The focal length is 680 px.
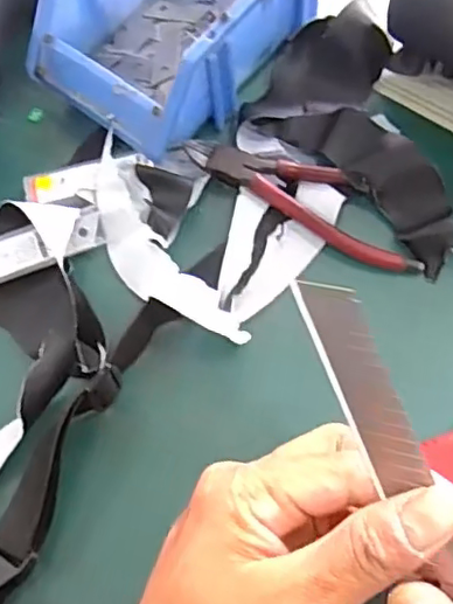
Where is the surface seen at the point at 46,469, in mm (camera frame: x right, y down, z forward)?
(-85, 78, 328)

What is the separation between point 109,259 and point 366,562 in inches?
9.63

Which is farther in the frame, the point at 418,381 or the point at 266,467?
the point at 418,381

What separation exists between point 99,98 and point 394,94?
187mm

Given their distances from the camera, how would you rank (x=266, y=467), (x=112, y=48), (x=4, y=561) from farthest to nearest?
(x=112, y=48) > (x=4, y=561) > (x=266, y=467)

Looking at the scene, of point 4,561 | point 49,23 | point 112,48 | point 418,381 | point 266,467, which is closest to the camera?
point 266,467

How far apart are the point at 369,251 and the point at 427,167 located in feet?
0.192

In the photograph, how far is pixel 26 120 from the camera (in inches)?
17.40

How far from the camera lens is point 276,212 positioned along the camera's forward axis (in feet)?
1.296

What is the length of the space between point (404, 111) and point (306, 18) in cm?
8.7

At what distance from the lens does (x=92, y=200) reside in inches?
15.61

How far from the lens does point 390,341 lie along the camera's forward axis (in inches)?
14.64

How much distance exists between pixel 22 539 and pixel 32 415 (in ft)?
0.190

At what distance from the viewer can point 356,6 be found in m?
0.426

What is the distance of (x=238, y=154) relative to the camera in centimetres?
39.9

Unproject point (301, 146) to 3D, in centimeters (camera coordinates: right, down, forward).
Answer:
(4.7, -9.7, 41.4)

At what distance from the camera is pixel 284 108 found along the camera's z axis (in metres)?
0.417

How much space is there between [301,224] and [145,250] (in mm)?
92

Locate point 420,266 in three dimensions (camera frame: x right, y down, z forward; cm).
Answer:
(10.7, -2.0, 37.4)

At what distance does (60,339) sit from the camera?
358mm

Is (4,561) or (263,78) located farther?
(263,78)

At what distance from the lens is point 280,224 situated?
0.390 m

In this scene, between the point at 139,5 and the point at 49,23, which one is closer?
the point at 49,23
